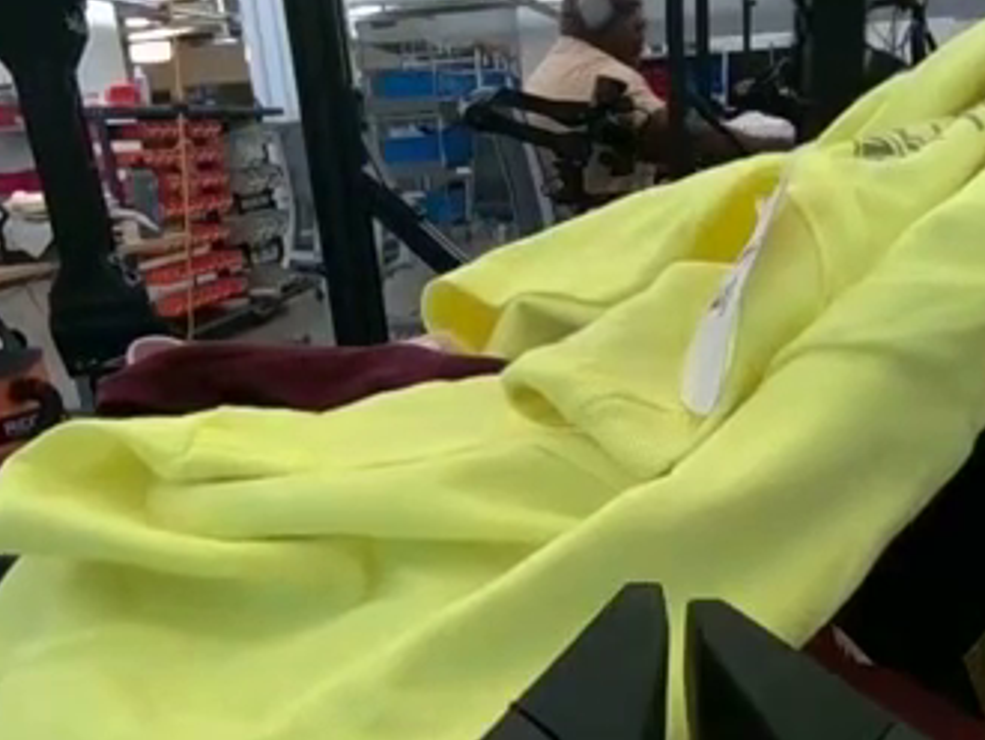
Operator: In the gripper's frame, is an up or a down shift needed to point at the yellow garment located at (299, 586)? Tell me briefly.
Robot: Move the gripper down.
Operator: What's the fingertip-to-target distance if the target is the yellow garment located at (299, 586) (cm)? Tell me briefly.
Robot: roughly 11.9 cm
